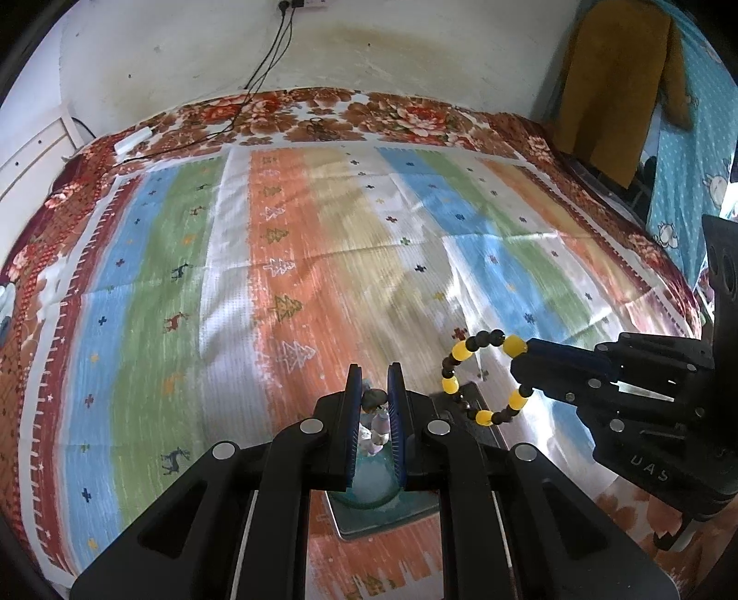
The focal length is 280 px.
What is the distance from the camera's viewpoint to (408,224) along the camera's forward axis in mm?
459

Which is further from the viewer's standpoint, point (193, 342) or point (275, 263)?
point (275, 263)

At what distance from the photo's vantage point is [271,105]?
71.5 centimetres

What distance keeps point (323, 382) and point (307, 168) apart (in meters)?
0.460

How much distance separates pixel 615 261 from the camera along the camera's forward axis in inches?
21.91

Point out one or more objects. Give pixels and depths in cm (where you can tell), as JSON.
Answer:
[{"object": "pastel bead bracelet", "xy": [375, 425]}, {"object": "white power strip", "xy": [134, 139]}, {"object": "striped bedspread", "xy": [277, 277], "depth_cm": 34.8}, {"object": "brown garment", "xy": [618, 93]}]

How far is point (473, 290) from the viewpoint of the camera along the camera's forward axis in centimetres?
38.5

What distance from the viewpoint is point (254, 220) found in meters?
0.414

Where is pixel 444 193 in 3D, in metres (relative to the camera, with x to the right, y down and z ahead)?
(0.151, -0.238, 0.558)

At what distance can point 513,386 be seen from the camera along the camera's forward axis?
0.930 ft

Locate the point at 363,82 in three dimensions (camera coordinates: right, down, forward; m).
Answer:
(-0.037, -0.804, 0.795)

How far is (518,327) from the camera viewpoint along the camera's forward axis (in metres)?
0.359

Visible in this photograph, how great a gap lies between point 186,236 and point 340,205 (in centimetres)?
26.4

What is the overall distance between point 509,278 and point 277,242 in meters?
0.363

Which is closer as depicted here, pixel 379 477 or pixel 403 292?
pixel 379 477

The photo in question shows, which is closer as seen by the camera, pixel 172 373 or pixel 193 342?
pixel 172 373

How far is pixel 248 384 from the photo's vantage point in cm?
25.3

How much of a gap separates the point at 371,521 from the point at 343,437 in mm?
185
